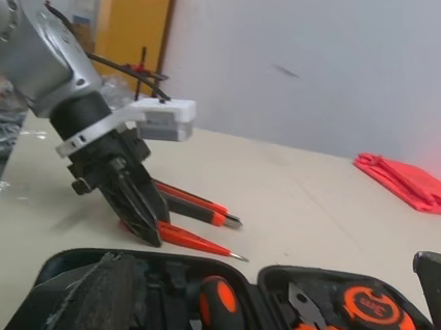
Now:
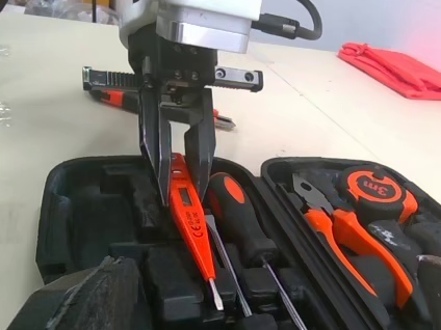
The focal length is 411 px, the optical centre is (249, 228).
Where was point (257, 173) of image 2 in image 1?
[253, 280]
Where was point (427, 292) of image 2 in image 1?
on the gripper
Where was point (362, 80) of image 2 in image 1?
[374, 189]
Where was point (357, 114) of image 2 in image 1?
[365, 223]
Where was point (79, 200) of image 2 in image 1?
hidden
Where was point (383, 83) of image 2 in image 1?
[394, 194]
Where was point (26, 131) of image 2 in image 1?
[39, 212]
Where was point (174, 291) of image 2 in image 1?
out of view
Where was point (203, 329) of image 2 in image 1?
out of view
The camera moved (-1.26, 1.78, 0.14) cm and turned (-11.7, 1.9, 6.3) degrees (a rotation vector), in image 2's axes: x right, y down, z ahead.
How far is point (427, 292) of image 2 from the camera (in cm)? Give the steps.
Match in image 1: it moves with the camera, so can't triangulate
Depth ≈ 9.7 cm
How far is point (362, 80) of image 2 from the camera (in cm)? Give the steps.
Match in image 1: (374, 189)
Lens distortion: small
Corrected for the turn = (374, 189) rotated by (11.7, -1.9, -6.3) degrees = (355, 89)
Disparity in y = 89 - 80 = 9 px, too small to triangulate
Depth ≈ 73.9 cm
